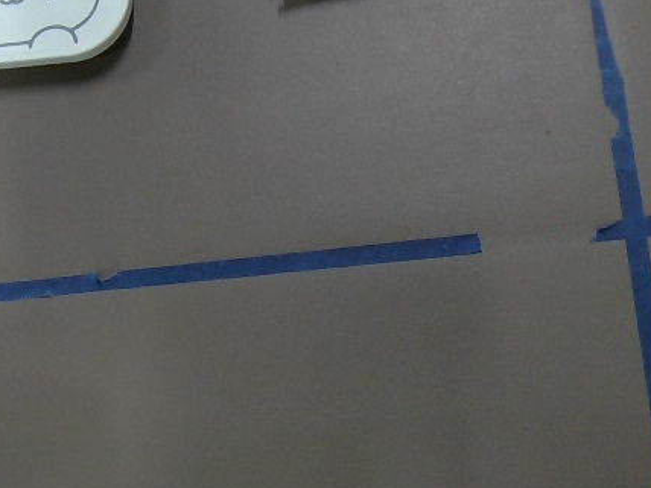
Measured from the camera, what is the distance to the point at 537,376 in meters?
0.337

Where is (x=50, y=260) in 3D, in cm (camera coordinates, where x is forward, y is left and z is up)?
(36.3, 14.5, -0.9)

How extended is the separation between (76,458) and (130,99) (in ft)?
0.625

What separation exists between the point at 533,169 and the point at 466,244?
0.049 metres

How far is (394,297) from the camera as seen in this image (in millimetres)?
348

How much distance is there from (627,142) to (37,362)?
1.034ft

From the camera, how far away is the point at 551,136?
0.359 metres

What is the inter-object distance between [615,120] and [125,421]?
284 millimetres

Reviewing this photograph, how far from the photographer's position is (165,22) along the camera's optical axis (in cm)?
38.5

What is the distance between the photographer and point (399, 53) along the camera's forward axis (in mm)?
372

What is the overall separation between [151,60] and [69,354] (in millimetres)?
164

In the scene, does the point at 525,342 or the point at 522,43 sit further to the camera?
the point at 522,43

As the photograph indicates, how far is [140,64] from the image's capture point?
38.2 cm

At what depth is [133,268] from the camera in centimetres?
36.0

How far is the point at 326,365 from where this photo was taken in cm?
34.4

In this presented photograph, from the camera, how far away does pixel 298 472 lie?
33.5cm

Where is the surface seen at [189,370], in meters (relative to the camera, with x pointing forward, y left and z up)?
(0.348, 0.069, -0.064)

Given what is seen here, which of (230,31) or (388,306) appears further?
(230,31)

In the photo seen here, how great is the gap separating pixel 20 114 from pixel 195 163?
10.4cm

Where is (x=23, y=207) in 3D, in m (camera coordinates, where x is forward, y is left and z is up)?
(0.370, 0.162, 0.020)

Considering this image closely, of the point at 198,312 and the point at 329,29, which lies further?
the point at 329,29
